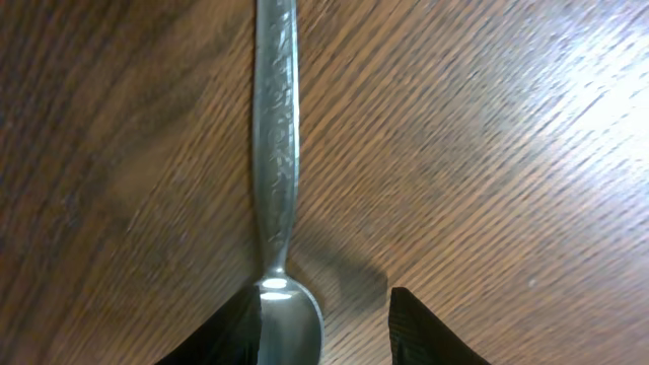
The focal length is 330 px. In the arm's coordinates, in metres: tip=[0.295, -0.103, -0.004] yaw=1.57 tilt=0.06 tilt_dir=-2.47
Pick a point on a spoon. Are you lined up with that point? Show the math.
Spoon: at (291, 315)
Going straight down, the gripper lands at: (321, 288)
Gap right in the picture: about -0.009 m
Gap up in the picture: about -0.009 m
Picture right, in the arm's axes = (cos(yaw), sin(yaw)) = (cos(1.57), sin(1.57)) = (0.001, 1.000)
Picture up, in the arm's axes = (-sin(yaw), cos(yaw)) = (-1.000, 0.001)
Move = gap right * picture right + gap up * picture up = -0.009 * (0.001, 1.000) + (-0.009) * (-1.000, 0.001) = (0.009, -0.009) m
Goal = tip + move = (0.295, -0.103) + (0.009, -0.009) = (0.304, -0.112) m
Length of the move = sqrt(0.009^2 + (-0.009)^2) = 0.013 m
Lined up (within 0.02 m)? 0.013 < 0.02, so yes
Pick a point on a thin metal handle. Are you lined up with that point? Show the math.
Thin metal handle: at (276, 110)
Going straight down, the gripper lands at: (321, 288)
Gap right in the picture: about -0.011 m
Gap up in the picture: about 0.054 m
Picture right, in the arm's axes = (cos(yaw), sin(yaw)) = (cos(1.57), sin(1.57)) = (0.001, 1.000)
Picture up, in the arm's axes = (-sin(yaw), cos(yaw)) = (-1.000, 0.001)
Move = gap right * picture right + gap up * picture up = -0.011 * (0.001, 1.000) + 0.054 * (-1.000, 0.001) = (-0.054, -0.011) m
Goal = tip + move = (0.295, -0.103) + (-0.054, -0.011) = (0.241, -0.114) m
Length of the move = sqrt((-0.054)^2 + (-0.011)^2) = 0.055 m
Lined up (within 0.02 m)? 0.055 >= 0.02, so no
